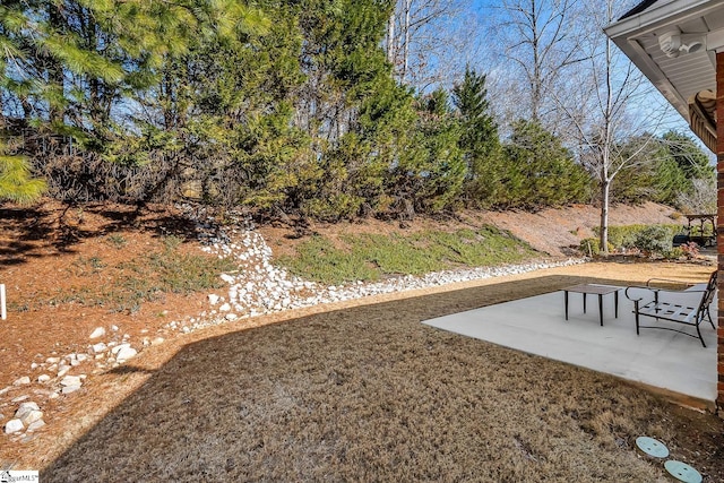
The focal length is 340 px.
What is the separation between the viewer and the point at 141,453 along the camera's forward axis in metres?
2.19

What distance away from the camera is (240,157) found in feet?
22.2

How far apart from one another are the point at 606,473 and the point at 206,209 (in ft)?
26.8

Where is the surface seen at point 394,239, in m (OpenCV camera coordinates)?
(0.98, -0.07, 10.34)

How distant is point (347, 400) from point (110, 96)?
20.6ft

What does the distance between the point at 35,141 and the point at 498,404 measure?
8.03 m

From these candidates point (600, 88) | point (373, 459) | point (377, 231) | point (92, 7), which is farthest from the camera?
point (600, 88)

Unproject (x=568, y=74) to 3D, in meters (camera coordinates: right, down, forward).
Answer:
(10.09, -8.18, 16.61)

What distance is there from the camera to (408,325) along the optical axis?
15.1 feet

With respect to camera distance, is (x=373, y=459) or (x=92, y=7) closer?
(x=373, y=459)

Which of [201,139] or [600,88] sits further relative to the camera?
[600,88]

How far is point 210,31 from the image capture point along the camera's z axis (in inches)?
174

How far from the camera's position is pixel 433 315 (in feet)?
16.8

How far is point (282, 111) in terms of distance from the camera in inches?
276

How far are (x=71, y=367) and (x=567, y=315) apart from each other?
594cm

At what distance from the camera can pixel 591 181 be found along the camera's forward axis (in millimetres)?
19109

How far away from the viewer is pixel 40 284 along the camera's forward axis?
16.1 ft

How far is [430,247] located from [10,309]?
9181 mm

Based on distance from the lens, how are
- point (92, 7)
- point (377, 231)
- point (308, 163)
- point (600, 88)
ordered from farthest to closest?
point (600, 88) > point (377, 231) > point (308, 163) > point (92, 7)

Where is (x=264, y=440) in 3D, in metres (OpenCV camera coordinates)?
(-0.65, 1.32, 2.25)

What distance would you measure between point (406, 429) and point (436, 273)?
23.4 feet

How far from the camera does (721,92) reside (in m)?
2.27

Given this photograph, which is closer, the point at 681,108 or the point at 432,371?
the point at 432,371
